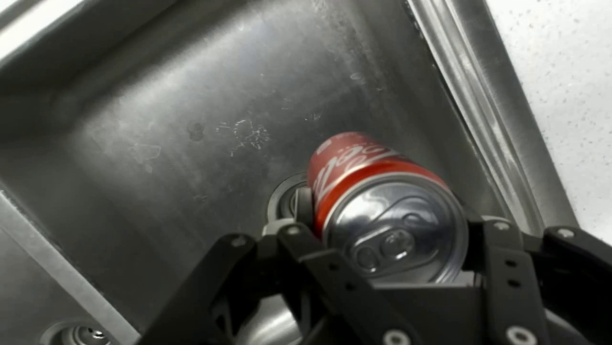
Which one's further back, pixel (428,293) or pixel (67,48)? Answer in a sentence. Ranking pixel (428,293) and pixel (67,48) by depth, the farther comes out as pixel (67,48).
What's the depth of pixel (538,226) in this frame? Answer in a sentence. Pixel (538,226) is at a depth of 33.0 cm.
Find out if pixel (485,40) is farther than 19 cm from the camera yep
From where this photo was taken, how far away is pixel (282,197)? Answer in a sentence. The camera is separated from pixel (282,197) by 44.6 cm.
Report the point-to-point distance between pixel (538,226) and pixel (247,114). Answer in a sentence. The distance from pixel (538,226) to pixel (247,114) is 32.1 cm.
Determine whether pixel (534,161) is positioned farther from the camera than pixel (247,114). nope
